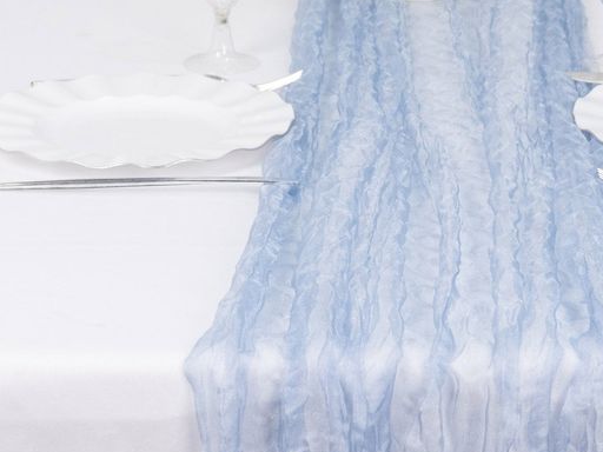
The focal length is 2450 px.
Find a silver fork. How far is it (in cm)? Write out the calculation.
Location: (211, 75)
Edge pixels: (30, 82), (296, 80)
Size in the image = √((296 - 30)² + (82 - 80)²) = 266 px
Real size ≈ 20.9 cm
Depth = focal length × real size / size in the image = 2450 × 20.9 / 266 = 192.5 cm
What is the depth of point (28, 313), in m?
1.60
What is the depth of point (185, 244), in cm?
168.3
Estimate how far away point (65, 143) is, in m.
1.81
